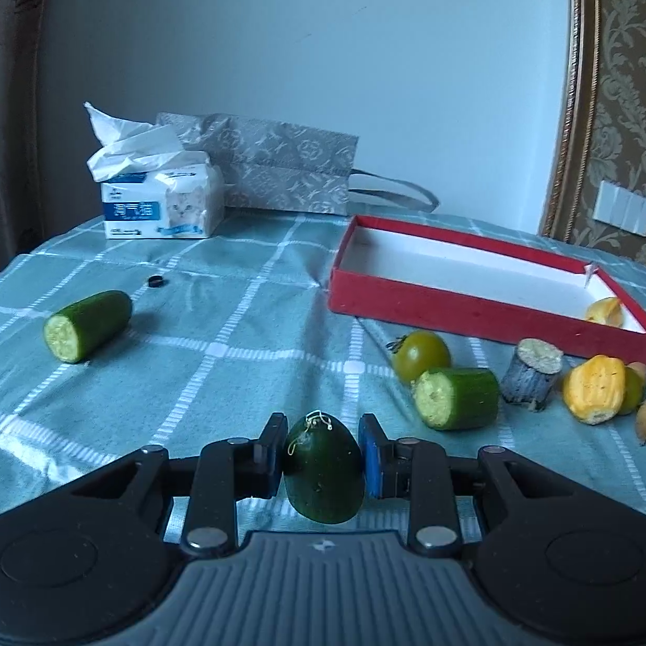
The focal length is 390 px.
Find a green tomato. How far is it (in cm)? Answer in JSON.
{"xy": [418, 352], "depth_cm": 21.4}
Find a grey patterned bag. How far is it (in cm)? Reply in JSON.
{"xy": [275, 166], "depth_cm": 50.6}
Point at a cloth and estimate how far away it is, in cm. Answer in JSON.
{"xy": [238, 340], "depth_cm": 25.5}
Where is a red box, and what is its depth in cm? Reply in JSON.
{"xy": [432, 298], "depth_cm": 27.3}
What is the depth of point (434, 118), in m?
0.705
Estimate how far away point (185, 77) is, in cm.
69.5
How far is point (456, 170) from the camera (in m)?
0.753
